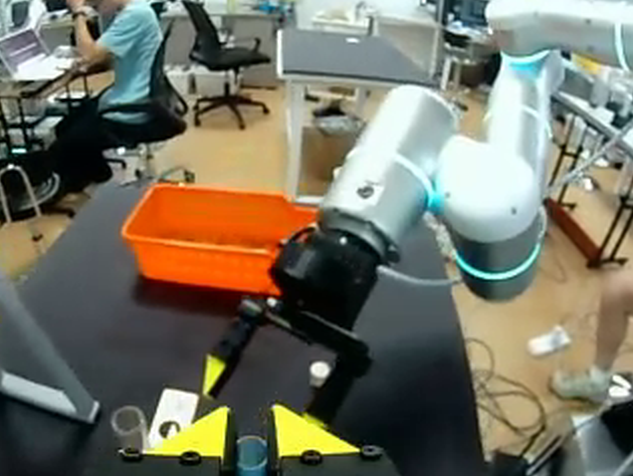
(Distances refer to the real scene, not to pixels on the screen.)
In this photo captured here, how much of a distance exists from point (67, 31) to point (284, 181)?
392.7 centimetres

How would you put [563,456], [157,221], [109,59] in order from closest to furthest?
1. [157,221]
2. [563,456]
3. [109,59]

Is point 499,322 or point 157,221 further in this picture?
point 499,322

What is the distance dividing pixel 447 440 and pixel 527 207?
0.287 metres

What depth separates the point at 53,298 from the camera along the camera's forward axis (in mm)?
556

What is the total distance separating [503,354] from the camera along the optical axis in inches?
61.87

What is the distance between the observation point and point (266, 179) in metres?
2.474

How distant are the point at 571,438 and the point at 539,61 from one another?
36.93 inches

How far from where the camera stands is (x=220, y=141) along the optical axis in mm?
2842

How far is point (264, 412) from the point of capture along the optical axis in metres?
0.467

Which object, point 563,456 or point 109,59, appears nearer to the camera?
point 563,456

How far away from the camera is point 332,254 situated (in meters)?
0.330

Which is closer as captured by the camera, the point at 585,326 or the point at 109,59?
the point at 109,59

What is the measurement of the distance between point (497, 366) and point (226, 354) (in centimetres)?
145.4

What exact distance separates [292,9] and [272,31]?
61.0 centimetres

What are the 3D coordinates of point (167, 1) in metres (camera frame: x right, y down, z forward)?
(-1.413, -2.441, 3.670)

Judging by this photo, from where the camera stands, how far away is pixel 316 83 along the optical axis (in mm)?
1749

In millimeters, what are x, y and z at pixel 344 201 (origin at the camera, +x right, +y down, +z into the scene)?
(26, -33, 392)

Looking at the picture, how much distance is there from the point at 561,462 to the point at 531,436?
1.267 feet

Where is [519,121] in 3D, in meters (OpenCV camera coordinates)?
(0.262, -0.146, 0.486)

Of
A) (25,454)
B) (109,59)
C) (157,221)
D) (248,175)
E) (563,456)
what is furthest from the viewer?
(248,175)

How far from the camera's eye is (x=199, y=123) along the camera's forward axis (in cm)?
307.9

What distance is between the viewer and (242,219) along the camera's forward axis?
699 mm
